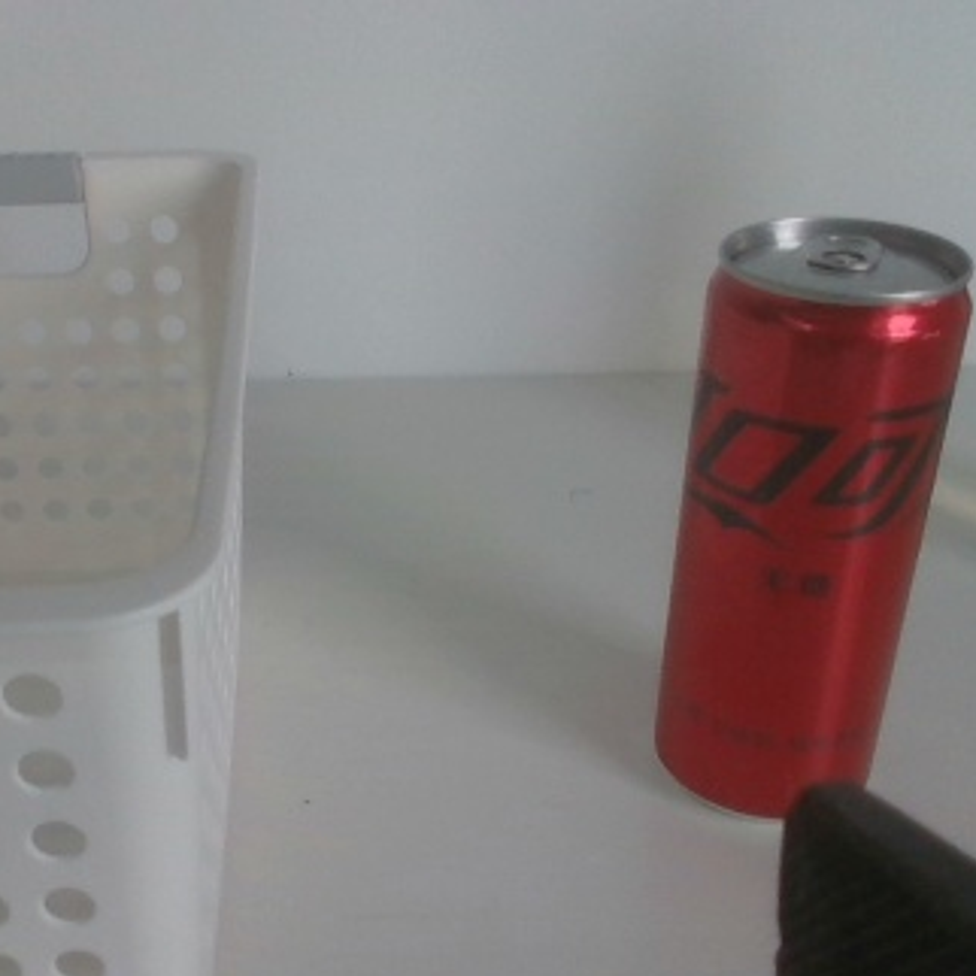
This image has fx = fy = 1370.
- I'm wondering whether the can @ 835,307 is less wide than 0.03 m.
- no
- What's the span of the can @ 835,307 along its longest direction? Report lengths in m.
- 0.151 m
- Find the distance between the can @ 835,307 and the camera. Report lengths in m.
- 0.290 m
